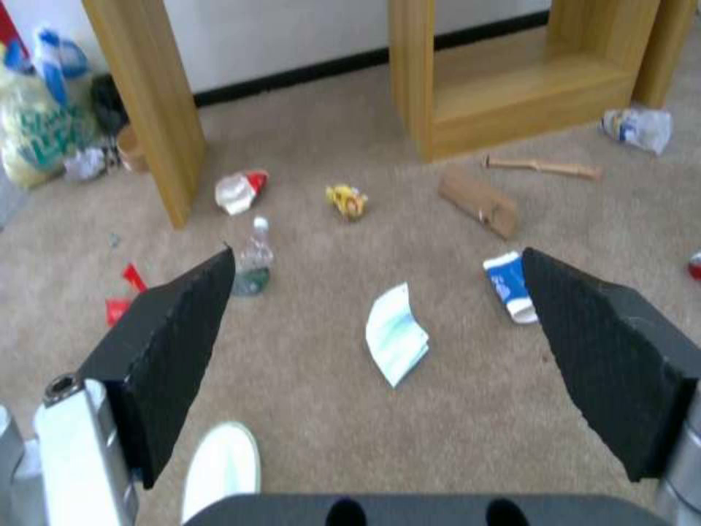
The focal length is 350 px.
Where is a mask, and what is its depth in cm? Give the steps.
Location: (395, 332)
Edge pixels: (367, 347), (420, 326)
Span in pixels = √((420 − 367)² + (347 − 326)²) = 57 px
Actual span ≈ 9.4 cm
Distance = focal length × actual span / span in pixels = 350 × 9.4 / 57 = 57.7 cm
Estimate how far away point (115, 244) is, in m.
0.918
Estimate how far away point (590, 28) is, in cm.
101.8
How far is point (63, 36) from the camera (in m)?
1.096
